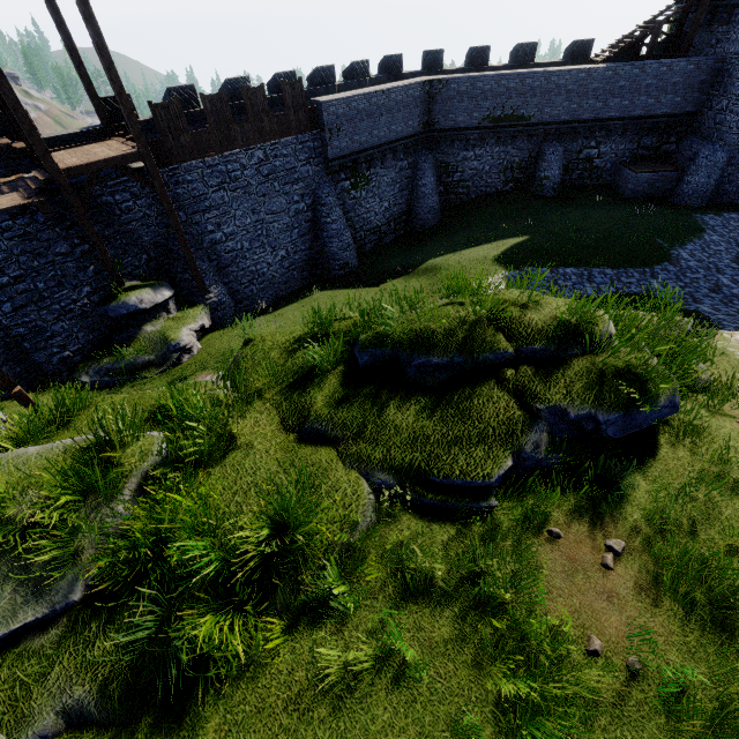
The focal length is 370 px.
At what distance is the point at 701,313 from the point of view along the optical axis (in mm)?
13078

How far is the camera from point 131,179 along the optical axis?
14.7 meters

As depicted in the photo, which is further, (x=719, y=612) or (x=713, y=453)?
(x=713, y=453)

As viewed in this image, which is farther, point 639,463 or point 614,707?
point 639,463

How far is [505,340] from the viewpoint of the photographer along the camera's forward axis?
5941 millimetres

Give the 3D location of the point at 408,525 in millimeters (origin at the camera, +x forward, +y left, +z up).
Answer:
(5102, -534, -2160)

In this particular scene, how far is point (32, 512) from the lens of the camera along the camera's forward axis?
14.0 feet

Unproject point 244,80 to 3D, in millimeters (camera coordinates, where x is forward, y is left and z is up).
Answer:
(19094, 6474, 14947)

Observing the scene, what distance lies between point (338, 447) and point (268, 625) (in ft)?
7.66

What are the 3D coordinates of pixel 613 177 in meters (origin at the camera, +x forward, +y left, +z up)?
(25.45, -16.82, 13.24)

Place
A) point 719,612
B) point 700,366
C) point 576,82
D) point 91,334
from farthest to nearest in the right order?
point 576,82 → point 91,334 → point 700,366 → point 719,612

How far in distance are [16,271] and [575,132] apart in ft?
98.7

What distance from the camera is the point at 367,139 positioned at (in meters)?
20.9

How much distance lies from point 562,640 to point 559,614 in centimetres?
41

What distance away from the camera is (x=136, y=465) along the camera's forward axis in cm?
481

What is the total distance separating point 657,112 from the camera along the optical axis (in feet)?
74.4

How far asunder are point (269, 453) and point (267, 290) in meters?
17.6

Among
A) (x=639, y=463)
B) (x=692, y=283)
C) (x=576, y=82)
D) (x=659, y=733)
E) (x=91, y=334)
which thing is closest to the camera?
(x=659, y=733)

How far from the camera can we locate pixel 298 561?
471 centimetres

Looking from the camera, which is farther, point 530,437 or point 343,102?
point 343,102

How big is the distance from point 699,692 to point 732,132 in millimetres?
29242

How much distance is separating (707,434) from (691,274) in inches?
579

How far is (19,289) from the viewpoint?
506 inches
